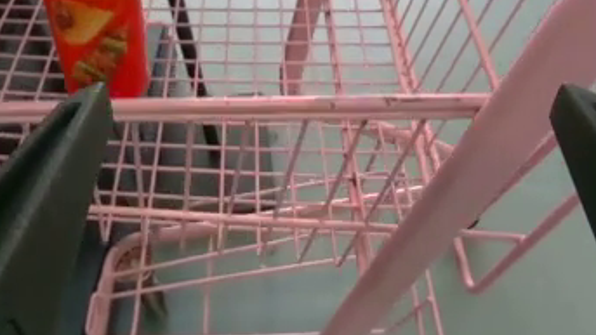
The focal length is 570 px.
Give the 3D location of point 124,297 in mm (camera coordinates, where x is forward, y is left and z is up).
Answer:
(820, 248, -185)

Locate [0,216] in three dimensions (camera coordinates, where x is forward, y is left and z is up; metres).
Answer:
(0.087, 0.046, -0.007)

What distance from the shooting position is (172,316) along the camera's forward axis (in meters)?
0.87

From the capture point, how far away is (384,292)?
291 mm

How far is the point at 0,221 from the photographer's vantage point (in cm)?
8.6

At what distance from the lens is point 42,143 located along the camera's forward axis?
99 millimetres

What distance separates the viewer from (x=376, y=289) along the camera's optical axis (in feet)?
0.95

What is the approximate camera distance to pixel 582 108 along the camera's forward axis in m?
0.11

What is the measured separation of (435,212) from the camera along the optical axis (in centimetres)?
23.2

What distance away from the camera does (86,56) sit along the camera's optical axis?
1.125 ft

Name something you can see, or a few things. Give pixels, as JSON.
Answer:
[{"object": "cart", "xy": [428, 124]}]
